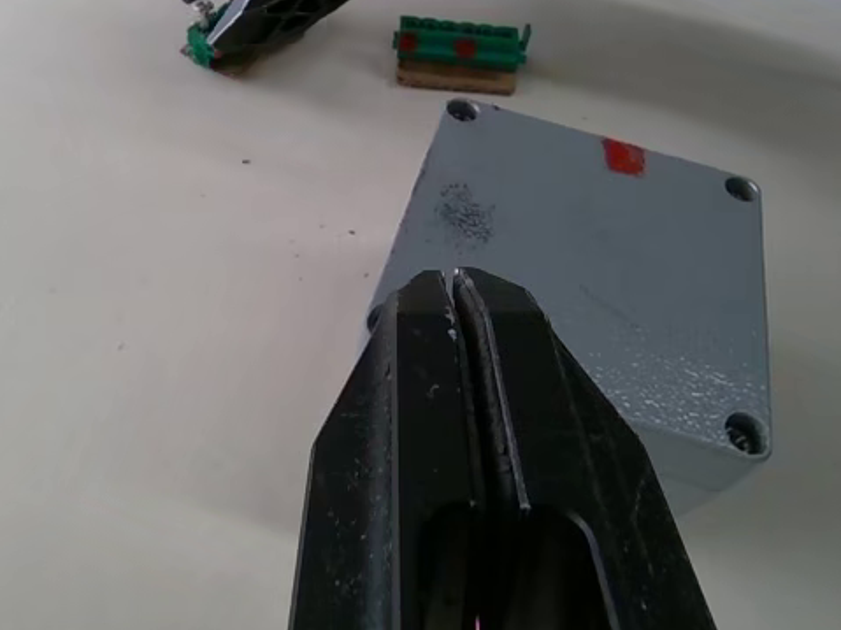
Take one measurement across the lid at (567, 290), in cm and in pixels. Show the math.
Actual size ~ 7.8 cm
Endpoints: (399, 228), (769, 366)
Apparent size = sqrt((769 - 399)**2 + (366 - 228)**2) = 395 px
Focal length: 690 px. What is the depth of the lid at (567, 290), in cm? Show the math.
Depth = focal length * actual size / apparent size = 690 * 7.8 / 395 = 13.6 cm
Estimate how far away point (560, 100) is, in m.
0.259
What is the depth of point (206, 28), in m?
0.240
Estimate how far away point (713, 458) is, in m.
0.126
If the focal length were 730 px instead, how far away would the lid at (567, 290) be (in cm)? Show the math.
Depth = focal length * actual size / apparent size = 730 * 7.8 / 395 = 14.4 cm
